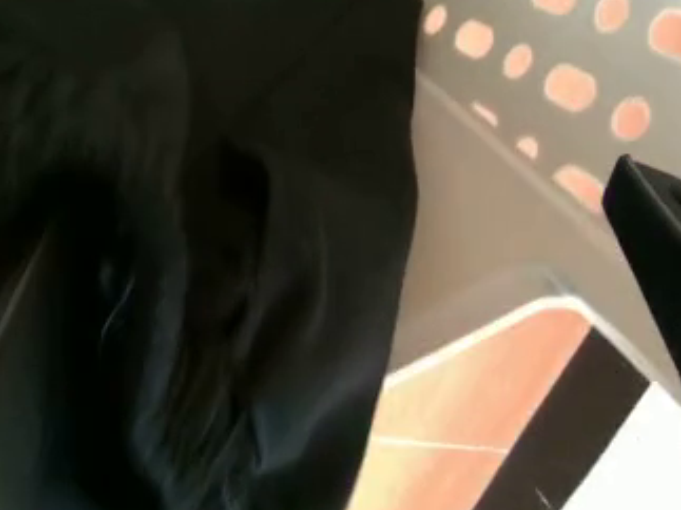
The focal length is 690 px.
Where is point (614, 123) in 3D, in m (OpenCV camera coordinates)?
(0.100, -0.049, 0.253)

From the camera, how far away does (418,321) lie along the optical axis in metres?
0.248

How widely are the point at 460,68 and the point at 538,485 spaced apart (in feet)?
2.135

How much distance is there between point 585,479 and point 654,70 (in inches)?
25.41

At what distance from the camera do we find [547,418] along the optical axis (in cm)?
83.3

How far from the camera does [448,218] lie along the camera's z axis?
10.63 inches

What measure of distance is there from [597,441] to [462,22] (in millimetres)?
609

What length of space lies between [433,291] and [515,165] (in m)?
0.067

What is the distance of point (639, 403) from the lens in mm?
752

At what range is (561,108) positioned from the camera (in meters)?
0.271

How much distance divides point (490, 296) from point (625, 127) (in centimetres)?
7.9

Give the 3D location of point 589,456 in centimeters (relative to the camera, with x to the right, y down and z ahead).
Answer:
(27.5, 22.2, 78.6)

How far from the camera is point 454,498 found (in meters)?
0.868

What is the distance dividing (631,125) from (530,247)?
0.186 feet

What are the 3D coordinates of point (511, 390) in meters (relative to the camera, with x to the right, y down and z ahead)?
(0.195, 0.154, 0.803)

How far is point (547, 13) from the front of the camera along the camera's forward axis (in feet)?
0.918

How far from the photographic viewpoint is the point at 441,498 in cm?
86.0

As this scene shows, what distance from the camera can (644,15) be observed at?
0.249m
